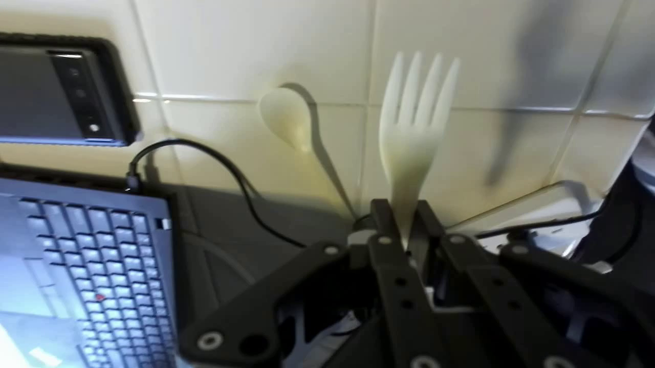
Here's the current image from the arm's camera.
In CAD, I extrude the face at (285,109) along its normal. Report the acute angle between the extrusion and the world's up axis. 4°.
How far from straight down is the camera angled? 36°.
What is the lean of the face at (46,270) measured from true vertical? 89°.
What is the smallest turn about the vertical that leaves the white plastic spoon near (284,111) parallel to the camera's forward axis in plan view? 28°.
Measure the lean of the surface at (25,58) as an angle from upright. 88°.
